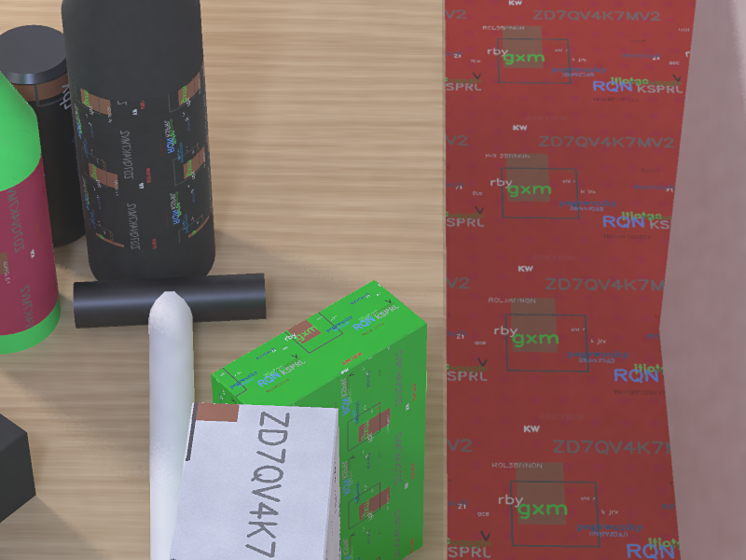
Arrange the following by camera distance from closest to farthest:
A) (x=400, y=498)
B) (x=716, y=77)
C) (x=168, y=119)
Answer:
1. (x=400, y=498)
2. (x=168, y=119)
3. (x=716, y=77)

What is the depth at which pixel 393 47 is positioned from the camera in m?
1.61

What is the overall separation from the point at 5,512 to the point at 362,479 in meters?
0.21

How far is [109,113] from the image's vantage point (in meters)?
1.35

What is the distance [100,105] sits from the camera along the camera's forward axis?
134.4 centimetres

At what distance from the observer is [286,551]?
1.01m

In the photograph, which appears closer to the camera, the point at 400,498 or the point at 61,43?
the point at 400,498

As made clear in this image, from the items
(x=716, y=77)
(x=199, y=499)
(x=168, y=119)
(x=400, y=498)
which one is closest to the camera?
(x=199, y=499)

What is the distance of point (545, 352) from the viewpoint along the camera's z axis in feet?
7.68

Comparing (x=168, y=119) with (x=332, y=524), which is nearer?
(x=332, y=524)

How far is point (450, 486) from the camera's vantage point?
221.9 cm

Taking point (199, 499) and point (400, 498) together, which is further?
point (400, 498)

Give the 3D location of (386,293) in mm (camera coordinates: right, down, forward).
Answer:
(7, 7, 1203)

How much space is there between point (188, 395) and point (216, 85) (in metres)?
0.30

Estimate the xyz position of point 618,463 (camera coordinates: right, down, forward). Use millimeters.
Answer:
(224, 167, 2239)

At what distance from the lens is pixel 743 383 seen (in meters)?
1.77

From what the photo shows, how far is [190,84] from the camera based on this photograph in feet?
4.43

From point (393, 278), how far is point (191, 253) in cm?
12.1

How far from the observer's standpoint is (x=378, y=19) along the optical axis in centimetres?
163.5

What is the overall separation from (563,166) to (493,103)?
0.12 meters

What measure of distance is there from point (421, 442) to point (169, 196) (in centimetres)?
24.0

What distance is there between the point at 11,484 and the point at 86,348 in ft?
0.42

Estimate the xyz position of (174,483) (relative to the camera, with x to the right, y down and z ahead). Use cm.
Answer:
(-10.5, 10.8, 130.3)
